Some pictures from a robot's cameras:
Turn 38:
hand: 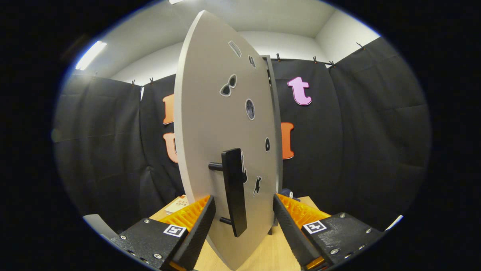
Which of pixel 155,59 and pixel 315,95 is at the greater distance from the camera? Pixel 155,59.
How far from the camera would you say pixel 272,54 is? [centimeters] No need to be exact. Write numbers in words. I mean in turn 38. One hundred centimetres.
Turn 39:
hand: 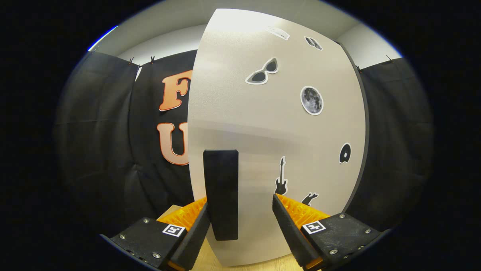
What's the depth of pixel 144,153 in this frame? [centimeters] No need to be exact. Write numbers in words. Seventy-one centimetres.
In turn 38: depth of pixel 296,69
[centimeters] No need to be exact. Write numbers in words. Ninety centimetres.
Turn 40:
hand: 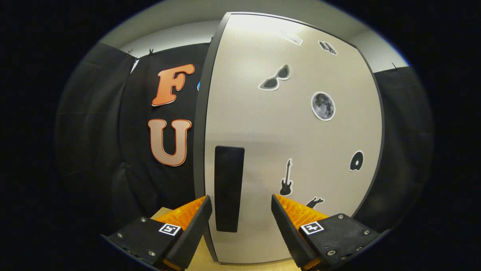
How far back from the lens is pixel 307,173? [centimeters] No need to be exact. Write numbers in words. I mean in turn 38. Eighty-seven centimetres.
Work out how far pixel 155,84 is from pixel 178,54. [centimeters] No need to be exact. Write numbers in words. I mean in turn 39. Thirty-five centimetres.
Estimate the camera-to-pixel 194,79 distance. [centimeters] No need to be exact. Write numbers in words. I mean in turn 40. Sixty-six centimetres.
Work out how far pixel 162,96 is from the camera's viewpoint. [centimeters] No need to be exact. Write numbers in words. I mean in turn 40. Sixty-five centimetres.
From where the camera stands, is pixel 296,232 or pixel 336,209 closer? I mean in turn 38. Pixel 296,232.
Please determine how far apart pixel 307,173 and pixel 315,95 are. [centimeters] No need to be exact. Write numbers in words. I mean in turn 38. Seventy centimetres.
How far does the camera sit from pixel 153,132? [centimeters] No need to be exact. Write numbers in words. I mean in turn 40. Sixty-four centimetres.
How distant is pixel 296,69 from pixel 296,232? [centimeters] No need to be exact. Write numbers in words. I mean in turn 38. One hundred nineteen centimetres.
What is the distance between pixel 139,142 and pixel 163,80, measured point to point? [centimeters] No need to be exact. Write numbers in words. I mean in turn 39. Fifty-three centimetres.
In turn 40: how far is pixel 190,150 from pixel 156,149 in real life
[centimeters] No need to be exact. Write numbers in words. Twenty-three centimetres.
